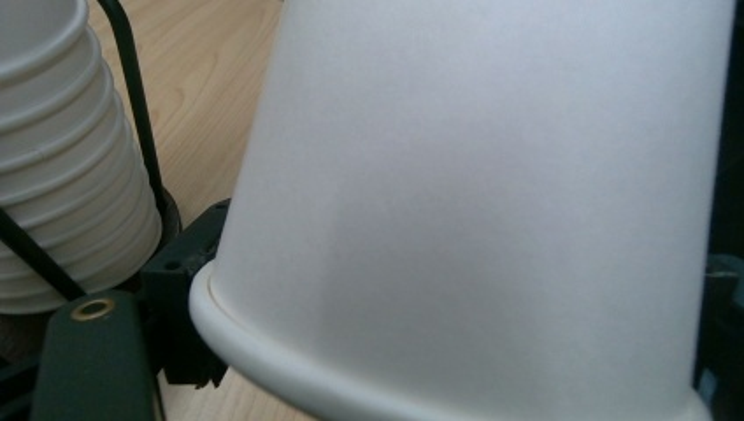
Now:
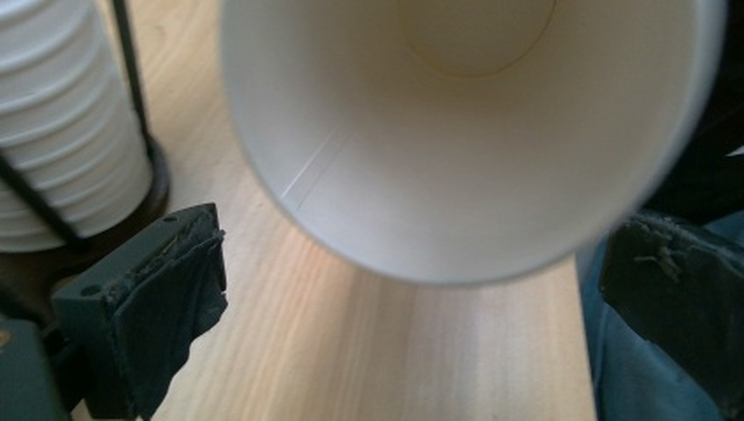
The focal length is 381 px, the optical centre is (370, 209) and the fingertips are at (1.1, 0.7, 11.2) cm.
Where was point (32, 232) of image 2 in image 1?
[34, 293]
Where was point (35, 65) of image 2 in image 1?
[38, 122]
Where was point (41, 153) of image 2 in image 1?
[43, 210]
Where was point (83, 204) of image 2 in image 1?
[88, 261]
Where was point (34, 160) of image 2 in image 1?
[36, 218]
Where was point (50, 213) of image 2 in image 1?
[54, 271]
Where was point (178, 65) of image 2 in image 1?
[194, 123]
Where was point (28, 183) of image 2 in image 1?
[29, 241]
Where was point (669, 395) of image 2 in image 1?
out of view
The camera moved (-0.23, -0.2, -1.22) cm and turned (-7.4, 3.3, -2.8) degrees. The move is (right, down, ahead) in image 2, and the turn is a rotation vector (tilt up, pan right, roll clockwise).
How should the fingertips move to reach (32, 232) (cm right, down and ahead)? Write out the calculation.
Same point in image 1: (34, 293)
Lens distortion: small
Corrected for the turn = (34, 293) rotated by (7.4, -3.3, 2.8) degrees = (-3, 228)
Shift in x = -3 - 32 = -35 px
Pixels from centre = -3 - 370 = -373 px
Depth = (focal length * move right - pixels from centre * move ahead) / shift = (381 * (-0.23) - (-373) * (-1.22)) / (-35) = (-87.63 - 455.06) / (-35) = -542.69 / (-35) = 15.5 cm
Right of the camera: about -13.9 cm
Down from the camera: about 0.9 cm
From the fingertips = (right, down, depth) - fingertips = (-13.9, 0.9, 15.5) - (1.1, 0.7, 11.2) = (-15.0, 0.2, 4.3) cm
Between the fingers? no
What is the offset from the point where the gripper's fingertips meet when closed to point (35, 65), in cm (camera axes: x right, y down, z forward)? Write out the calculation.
Same point in image 1: (38, 122)
Lens distortion: small
Corrected for the turn = (38, 122) rotated by (7.4, -3.3, 2.8) degrees = (-12, 43)
Shift in x = -12 - 35 = -47 px
Pixels from centre = -12 - 370 = -382 px
Depth = (focal length * move right - pixels from centre * move ahead) / shift = (381 * (-0.23) - (-382) * (-1.22)) / (-47) = (-87.63 - 466.04) / (-47) = -553.67 / (-47) = 11.8 cm
Right of the camera = (x - centre x) * depth / focal length = (35 - 370) * 11.8 / 381 = -10.4 cm
Down from the camera = (y - centre y) * depth / focal length = (65 - 209) * 11.8 / 381 = -4.5 cm
From the fingertips = (right, down, depth) - fingertips = (-10.4, -4.5, 11.8) - (1.1, 0.7, 11.2) = (-11.5, -5.2, 0.6) cm
Between the fingers? no
